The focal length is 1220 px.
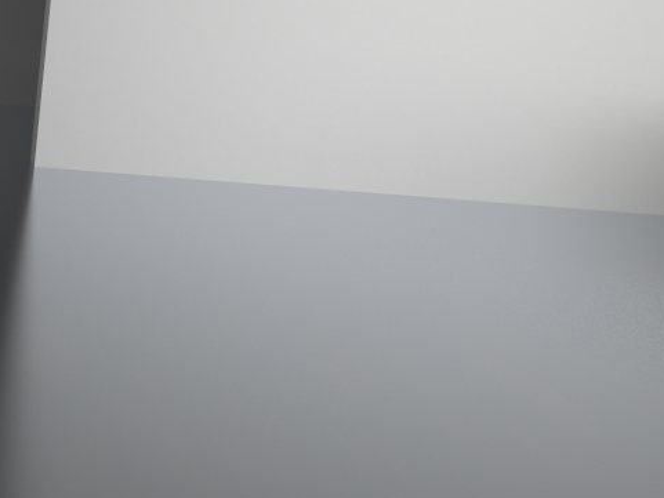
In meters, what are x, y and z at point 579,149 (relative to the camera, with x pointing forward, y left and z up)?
(5.62, -1.15, 0.46)

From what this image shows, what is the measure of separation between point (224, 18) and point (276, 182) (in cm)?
74

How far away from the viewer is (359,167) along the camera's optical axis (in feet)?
17.5

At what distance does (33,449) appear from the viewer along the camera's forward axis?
1649 mm

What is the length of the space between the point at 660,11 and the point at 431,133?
4.16ft

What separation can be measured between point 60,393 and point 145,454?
289mm

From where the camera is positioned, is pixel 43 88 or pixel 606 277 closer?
pixel 606 277

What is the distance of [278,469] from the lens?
1676mm

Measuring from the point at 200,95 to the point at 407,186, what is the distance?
3.34 ft

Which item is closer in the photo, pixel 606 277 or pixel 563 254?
pixel 606 277

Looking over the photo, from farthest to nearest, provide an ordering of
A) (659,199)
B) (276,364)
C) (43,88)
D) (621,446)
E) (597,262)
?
(659,199) > (43,88) > (597,262) > (276,364) > (621,446)

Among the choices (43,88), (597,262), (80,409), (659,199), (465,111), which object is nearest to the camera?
(80,409)

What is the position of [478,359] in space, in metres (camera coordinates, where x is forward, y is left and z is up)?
(2.44, -0.29, -0.22)

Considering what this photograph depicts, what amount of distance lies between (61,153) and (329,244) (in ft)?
5.56

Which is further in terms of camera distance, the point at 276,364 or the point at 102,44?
the point at 102,44

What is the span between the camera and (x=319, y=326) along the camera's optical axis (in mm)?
2579

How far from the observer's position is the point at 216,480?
1.61m

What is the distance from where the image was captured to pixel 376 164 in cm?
535

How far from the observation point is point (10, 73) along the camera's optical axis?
8.67m

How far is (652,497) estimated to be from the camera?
5.70ft

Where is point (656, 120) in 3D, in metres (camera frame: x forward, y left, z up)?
(5.71, -1.53, 0.61)

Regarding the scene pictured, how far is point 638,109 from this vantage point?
5.67m

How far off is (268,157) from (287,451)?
3.52 m
